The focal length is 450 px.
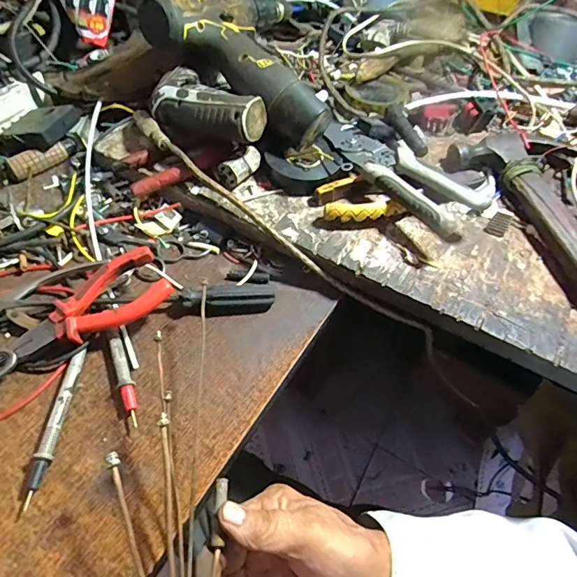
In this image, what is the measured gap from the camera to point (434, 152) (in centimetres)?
48.2

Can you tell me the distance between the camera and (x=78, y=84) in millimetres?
475

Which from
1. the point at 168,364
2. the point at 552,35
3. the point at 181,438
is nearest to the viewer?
the point at 181,438

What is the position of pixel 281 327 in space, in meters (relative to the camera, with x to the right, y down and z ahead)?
(-0.006, 0.033, 0.377)

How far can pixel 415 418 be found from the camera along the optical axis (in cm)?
117.7

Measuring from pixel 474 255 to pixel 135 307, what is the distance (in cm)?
28.8

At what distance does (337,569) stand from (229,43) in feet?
1.420

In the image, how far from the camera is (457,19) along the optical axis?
1.921 ft

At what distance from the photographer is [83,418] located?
1.048 ft

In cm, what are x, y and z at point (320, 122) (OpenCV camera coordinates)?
(3.0, -15.3, 41.3)

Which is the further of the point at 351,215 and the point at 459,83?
the point at 459,83

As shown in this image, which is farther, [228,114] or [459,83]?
[459,83]

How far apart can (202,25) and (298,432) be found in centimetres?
95.2

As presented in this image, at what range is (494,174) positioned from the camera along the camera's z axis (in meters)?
0.456

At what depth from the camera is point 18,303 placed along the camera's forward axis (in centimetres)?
34.7

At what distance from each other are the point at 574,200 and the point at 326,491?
89.2 centimetres

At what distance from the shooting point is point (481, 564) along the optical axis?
0.324 m

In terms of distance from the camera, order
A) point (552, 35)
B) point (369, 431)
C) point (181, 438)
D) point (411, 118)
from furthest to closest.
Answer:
1. point (369, 431)
2. point (552, 35)
3. point (411, 118)
4. point (181, 438)

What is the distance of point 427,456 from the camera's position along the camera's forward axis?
1146 mm

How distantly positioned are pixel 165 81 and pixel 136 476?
1.134 feet

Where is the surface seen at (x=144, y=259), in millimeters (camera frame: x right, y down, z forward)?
(-115, -23, 357)

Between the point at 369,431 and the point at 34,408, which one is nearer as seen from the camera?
the point at 34,408

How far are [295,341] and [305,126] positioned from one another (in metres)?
0.190
